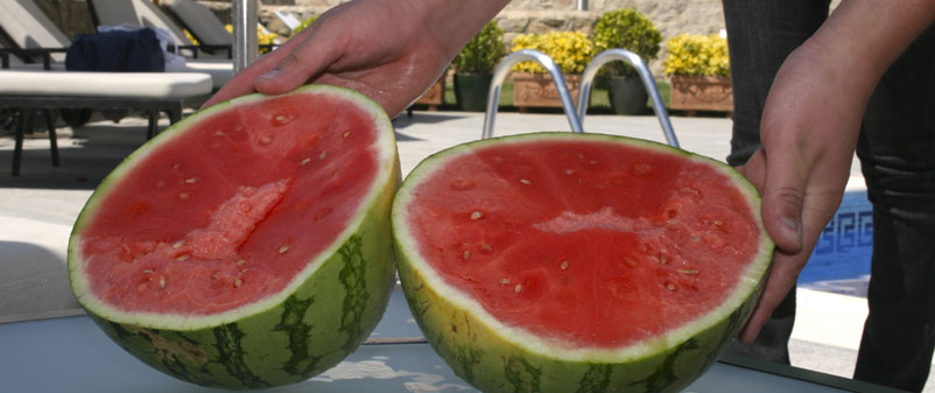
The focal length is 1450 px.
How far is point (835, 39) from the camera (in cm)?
119.0
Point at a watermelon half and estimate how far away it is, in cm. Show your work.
Pixel: (246, 239)
Opposite edges: (97, 323), (395, 153)
Size in the image = √((395 - 97)² + (323 - 153)²) = 343 px
Real size ≈ 24.3 cm
Depth = focal length · real size / size in the image = 1450 · 24.3 / 343 = 102.7 cm
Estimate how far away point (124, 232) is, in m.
1.056
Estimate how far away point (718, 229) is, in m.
1.021
